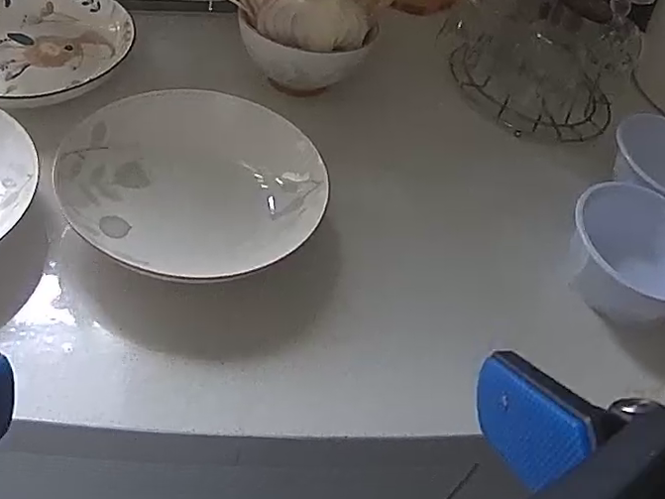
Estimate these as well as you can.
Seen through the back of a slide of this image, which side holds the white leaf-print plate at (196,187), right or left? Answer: right
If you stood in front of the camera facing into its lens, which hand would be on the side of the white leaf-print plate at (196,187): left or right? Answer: right
